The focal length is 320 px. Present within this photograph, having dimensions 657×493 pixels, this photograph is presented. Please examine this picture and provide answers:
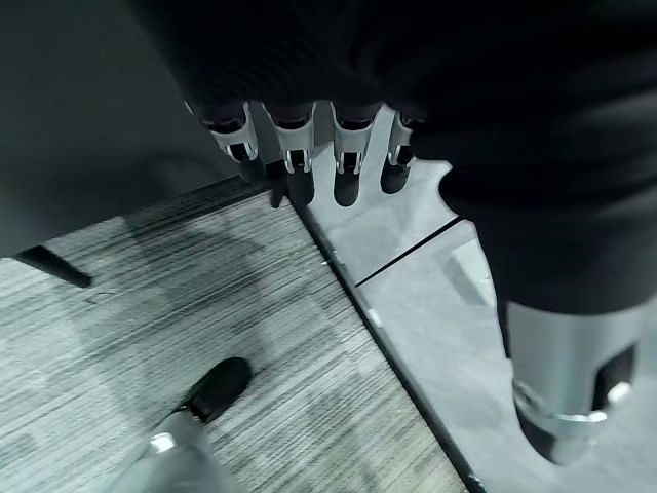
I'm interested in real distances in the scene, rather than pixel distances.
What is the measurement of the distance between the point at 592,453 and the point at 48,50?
554mm

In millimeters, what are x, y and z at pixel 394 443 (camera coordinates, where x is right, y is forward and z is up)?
(117, 640, -355)

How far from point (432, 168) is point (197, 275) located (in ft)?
1.573

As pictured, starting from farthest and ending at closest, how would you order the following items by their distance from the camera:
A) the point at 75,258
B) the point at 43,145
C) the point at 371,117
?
1. the point at 75,258
2. the point at 43,145
3. the point at 371,117

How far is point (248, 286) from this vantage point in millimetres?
654

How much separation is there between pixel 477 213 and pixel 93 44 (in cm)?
21.8

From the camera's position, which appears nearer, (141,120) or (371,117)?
(371,117)

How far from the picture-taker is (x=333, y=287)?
699mm

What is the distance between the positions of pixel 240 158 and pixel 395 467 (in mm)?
672

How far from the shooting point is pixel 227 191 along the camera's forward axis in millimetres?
704

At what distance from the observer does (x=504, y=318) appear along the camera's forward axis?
0.260 feet

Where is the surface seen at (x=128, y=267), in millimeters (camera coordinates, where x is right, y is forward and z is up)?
(-390, 608, -5)

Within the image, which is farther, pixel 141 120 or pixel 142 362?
pixel 142 362

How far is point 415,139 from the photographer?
0.063 meters

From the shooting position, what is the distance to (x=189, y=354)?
59.2cm

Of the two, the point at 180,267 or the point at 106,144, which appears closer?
the point at 106,144

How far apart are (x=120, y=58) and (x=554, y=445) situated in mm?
268

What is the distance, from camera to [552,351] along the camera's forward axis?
7.2 centimetres

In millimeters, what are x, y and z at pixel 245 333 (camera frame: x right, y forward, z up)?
(-176, 628, -134)

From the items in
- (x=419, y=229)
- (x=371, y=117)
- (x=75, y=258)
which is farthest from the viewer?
(x=75, y=258)

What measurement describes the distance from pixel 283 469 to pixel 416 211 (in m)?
0.509

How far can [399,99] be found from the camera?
61 mm

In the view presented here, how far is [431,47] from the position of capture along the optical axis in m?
0.048
